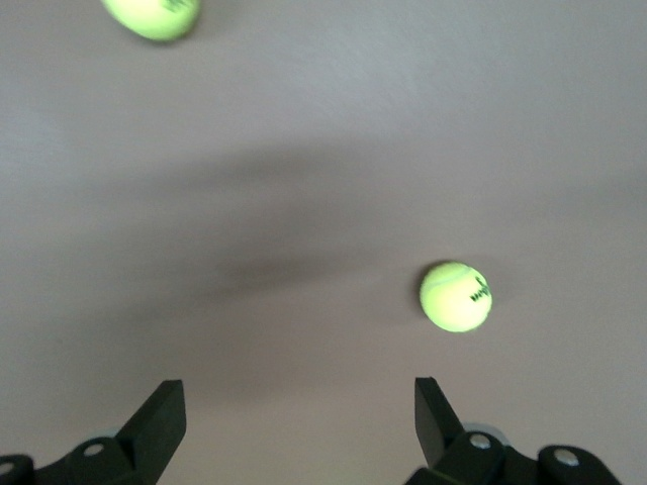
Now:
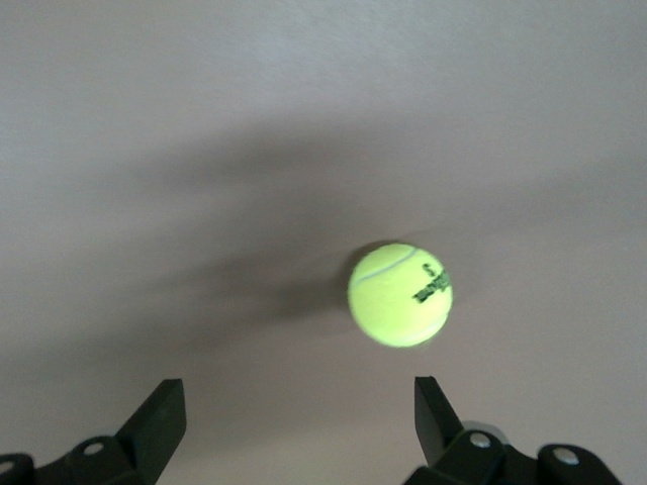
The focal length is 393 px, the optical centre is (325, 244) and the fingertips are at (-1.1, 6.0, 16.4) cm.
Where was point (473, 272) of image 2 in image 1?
[508, 277]
